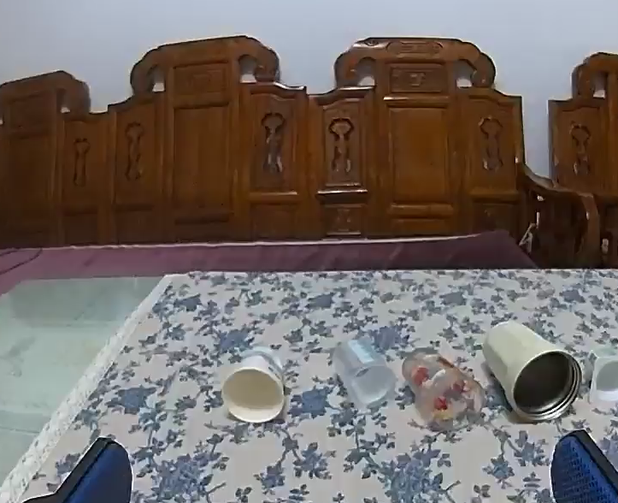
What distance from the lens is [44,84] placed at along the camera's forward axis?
1.75 metres

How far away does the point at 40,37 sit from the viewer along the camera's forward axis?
1.73m

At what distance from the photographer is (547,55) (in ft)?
5.21

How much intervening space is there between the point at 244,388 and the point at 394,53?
4.472 ft

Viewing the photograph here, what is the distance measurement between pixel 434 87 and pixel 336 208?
0.52 metres

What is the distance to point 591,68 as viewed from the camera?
155.3 cm

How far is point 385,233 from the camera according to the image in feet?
5.50

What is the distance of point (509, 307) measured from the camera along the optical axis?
85.3 centimetres

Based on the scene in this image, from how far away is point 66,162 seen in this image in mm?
1774

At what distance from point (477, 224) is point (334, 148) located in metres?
0.52

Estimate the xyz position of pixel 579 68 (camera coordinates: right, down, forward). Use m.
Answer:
(0.919, -0.649, 1.565)

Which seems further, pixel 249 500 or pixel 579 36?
pixel 579 36

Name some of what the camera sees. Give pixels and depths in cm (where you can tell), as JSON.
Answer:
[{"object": "bare glass tabletop", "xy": [37, 344]}, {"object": "carved wooden sofa", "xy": [259, 173], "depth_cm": 170.7}, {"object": "clear plastic cup", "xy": [363, 371]}, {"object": "cream steel-lined tumbler", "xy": [534, 371], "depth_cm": 57.1}, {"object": "small white cup", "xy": [611, 378], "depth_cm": 55.7}, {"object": "white paper cup", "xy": [255, 388], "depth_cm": 58.0}]

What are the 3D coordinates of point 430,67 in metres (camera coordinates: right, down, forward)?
(0.389, -0.610, 1.621)

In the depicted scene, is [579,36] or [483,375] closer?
[483,375]

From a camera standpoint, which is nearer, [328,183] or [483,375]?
[483,375]

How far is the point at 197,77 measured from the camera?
1.70 meters

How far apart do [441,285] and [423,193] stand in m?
0.76
